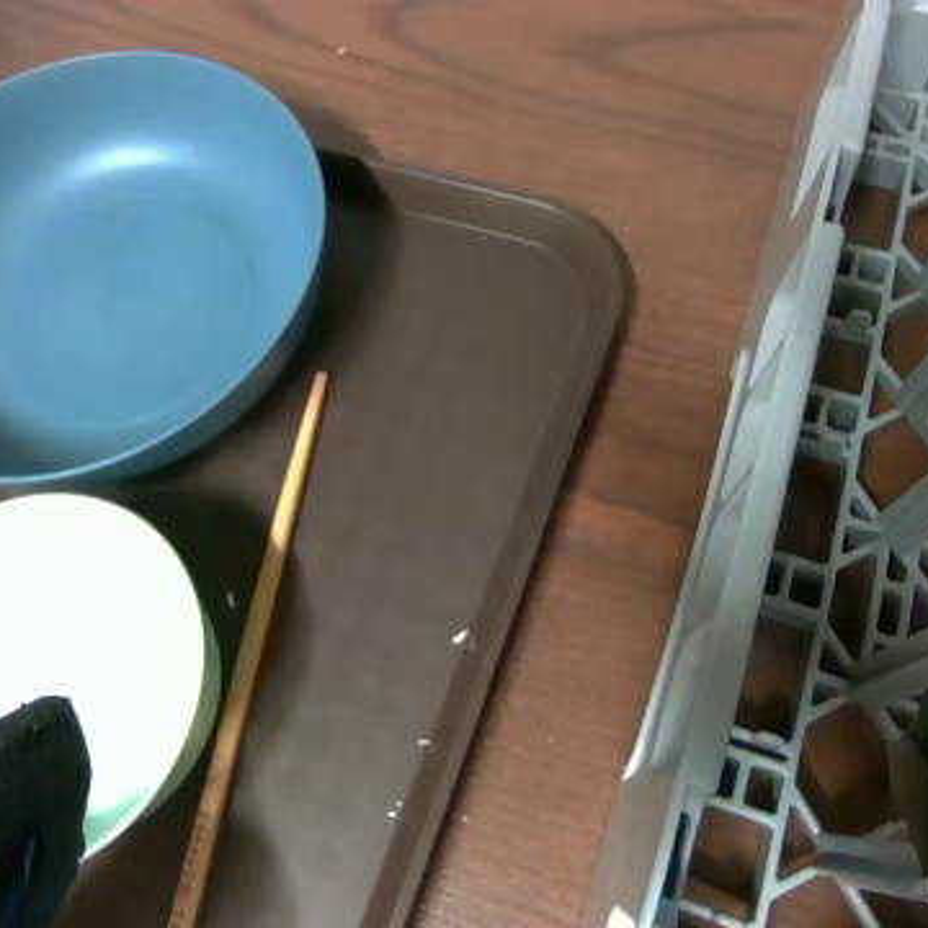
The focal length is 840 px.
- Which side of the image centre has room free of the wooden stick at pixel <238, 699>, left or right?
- right
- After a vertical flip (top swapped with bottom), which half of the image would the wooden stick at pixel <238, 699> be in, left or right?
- left
